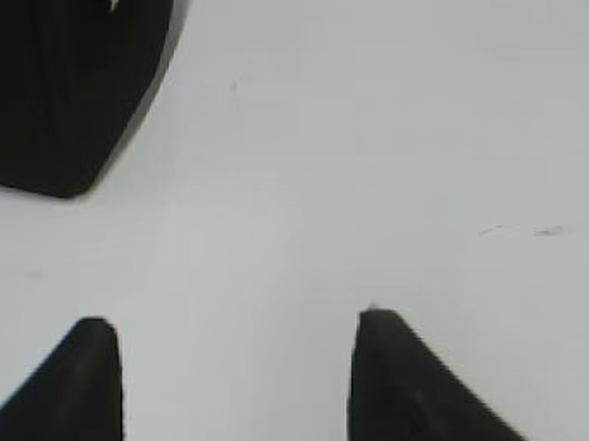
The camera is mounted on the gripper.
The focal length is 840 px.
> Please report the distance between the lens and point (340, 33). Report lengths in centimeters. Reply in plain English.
It's about 45.9 cm away.
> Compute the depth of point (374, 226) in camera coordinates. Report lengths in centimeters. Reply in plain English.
Looks like 39.5 cm.
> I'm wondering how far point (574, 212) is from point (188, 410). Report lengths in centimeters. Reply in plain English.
roughly 20.1 cm
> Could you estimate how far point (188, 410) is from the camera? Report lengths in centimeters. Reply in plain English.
The camera is 34.3 cm from point (188, 410).
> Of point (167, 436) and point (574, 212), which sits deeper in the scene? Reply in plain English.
I think point (574, 212).
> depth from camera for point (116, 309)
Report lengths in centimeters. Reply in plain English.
36.5 cm, roughly.
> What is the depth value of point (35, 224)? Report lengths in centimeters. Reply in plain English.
The depth is 38.6 cm.
